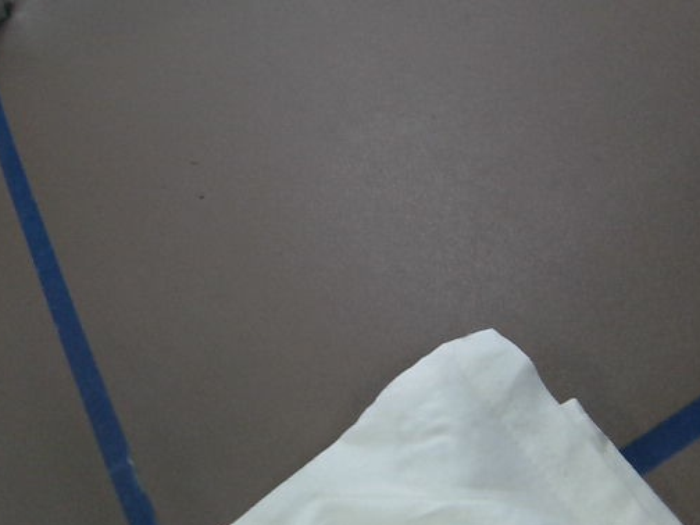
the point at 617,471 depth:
7.3 inches
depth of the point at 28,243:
11.6 inches
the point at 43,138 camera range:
13.0 inches
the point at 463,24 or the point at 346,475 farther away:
the point at 463,24
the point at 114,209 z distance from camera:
11.7 inches
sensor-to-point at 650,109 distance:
10.4 inches
